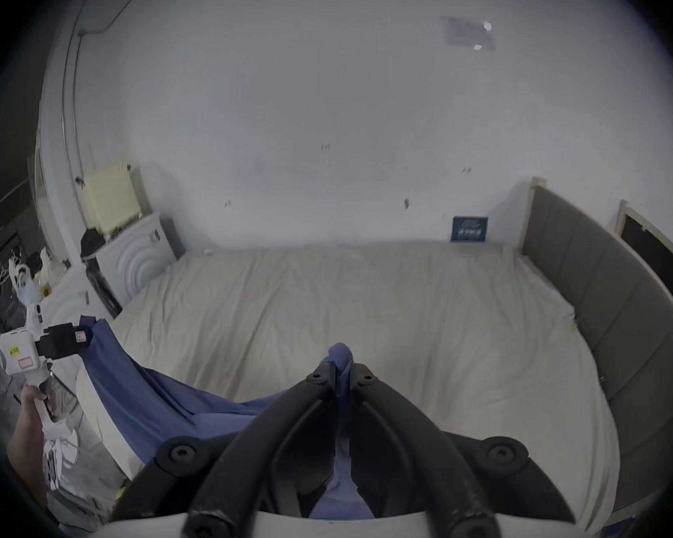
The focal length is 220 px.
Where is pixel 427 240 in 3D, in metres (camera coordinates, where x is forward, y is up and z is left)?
(1.001, 0.136, -0.438)

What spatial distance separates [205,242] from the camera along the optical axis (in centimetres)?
138.4

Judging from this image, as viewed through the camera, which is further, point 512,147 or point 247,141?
point 247,141

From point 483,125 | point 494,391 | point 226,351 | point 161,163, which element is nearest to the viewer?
point 494,391

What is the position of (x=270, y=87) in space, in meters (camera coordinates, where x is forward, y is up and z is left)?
(0.763, 0.831, 0.307)

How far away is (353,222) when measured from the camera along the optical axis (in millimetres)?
1053

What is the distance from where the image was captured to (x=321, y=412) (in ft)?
0.246

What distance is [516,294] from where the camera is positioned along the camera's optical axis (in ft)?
1.826

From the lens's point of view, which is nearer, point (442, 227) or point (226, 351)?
point (226, 351)

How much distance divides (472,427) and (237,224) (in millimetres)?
1392

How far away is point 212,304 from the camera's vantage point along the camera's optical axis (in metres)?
0.796

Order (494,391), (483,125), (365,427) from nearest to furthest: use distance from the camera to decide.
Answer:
(365,427) → (494,391) → (483,125)

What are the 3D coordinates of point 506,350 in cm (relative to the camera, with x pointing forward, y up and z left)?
(42.6, -20.7, -43.0)

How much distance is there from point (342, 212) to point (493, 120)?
32.43 inches

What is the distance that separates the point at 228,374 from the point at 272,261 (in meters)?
0.595

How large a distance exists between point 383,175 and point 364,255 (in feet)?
1.205

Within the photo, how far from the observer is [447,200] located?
879mm

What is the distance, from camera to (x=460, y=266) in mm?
765

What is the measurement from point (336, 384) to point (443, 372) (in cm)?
46.5

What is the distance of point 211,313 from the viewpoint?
0.745m

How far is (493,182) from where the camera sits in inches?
30.25

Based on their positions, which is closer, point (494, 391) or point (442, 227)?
point (494, 391)

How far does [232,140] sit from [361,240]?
86.7 centimetres
